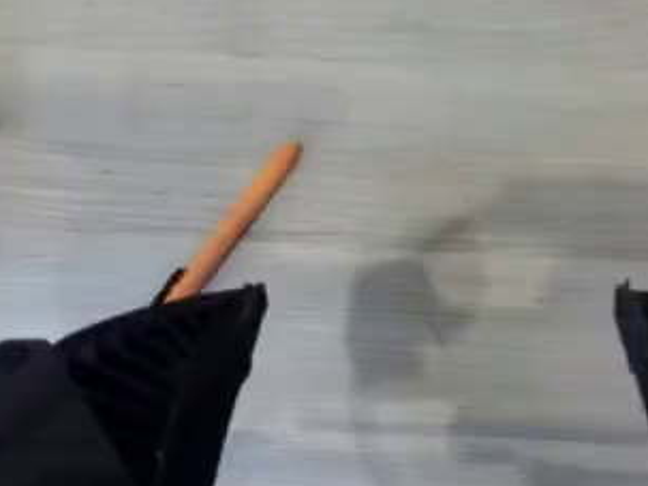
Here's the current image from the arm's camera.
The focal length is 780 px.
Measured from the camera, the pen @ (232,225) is 38.5 centimeters away.
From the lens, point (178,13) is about 40.0 centimeters away.
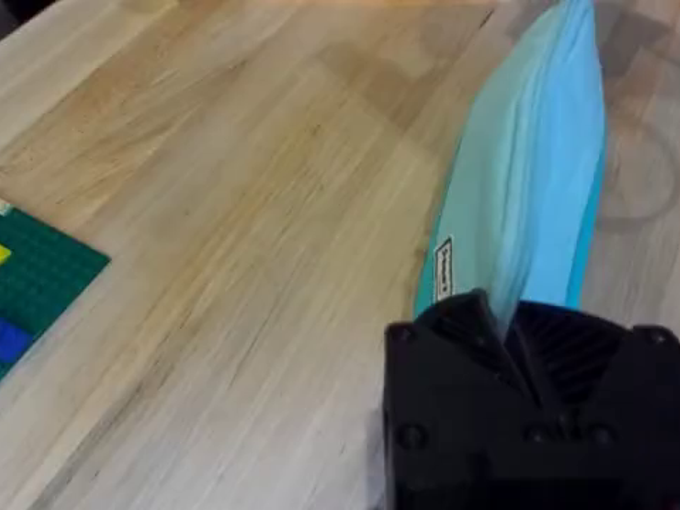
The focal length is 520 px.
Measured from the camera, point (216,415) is 25.6 centimeters away.
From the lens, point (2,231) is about 31.3 centimeters away.
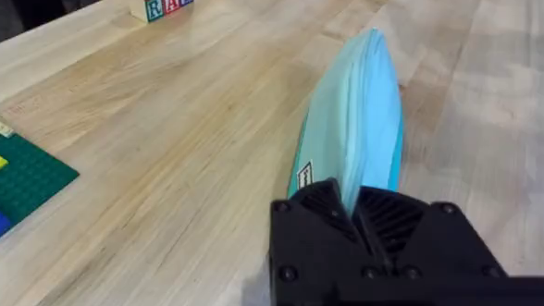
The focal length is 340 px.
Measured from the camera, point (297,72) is 39.4 centimeters away.
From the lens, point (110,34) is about 40.1 centimeters away.
